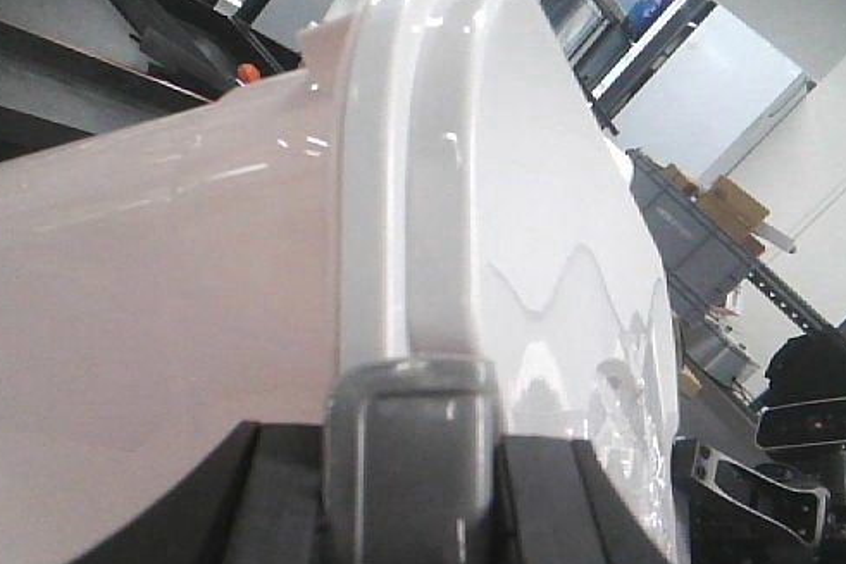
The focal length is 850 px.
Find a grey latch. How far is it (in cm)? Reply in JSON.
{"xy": [407, 428], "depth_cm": 9.7}
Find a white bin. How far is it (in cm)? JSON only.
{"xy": [123, 316], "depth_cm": 15.2}
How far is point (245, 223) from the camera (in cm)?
14.6
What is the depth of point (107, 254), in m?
0.15
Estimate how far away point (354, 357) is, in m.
0.10
